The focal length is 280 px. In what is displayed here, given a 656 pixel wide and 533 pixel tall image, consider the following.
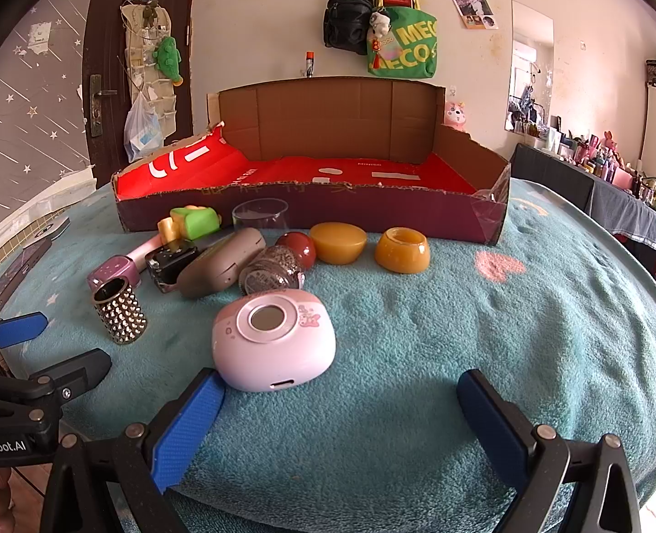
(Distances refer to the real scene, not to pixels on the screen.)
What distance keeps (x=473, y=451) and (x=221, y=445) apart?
0.305ft

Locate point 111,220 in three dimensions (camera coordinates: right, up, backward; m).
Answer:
(-0.287, 0.069, -0.285)

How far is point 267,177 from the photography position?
0.340 metres

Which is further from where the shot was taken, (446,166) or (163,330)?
(446,166)

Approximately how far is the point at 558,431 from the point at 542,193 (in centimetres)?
48.3

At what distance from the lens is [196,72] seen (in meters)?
1.179

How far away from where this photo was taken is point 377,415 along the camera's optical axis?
92 millimetres

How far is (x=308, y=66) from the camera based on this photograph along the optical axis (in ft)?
3.536

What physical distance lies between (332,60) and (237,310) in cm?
146.5

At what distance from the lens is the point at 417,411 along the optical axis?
93 mm

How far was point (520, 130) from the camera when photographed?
1179mm

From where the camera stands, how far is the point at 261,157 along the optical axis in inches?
17.38

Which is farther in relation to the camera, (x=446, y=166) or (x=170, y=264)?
(x=446, y=166)

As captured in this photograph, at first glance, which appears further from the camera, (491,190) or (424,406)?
(491,190)

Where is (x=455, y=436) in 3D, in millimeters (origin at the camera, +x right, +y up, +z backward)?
(47, -62, -82)

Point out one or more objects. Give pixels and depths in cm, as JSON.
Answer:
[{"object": "empty box", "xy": [313, 204], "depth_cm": 20.3}, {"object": "pink case", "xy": [273, 339], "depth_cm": 9.9}]

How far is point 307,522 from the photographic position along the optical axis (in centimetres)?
5.9

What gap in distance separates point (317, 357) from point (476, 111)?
5.238 ft
